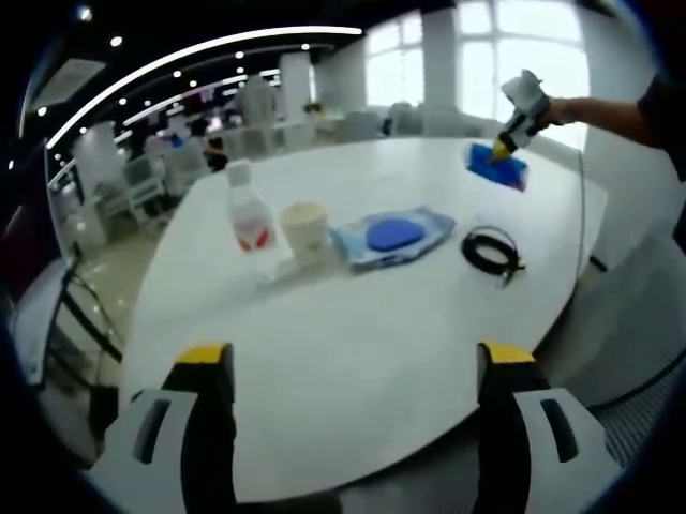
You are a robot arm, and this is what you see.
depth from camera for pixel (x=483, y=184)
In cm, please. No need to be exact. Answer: About 63 cm.
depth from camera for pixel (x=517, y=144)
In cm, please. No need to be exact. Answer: About 30 cm.
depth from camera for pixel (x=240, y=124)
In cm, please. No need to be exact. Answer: About 204 cm.
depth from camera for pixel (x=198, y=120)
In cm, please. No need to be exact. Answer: About 178 cm.
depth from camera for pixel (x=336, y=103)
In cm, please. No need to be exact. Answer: About 481 cm.
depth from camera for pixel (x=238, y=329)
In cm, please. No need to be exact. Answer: About 25 cm.
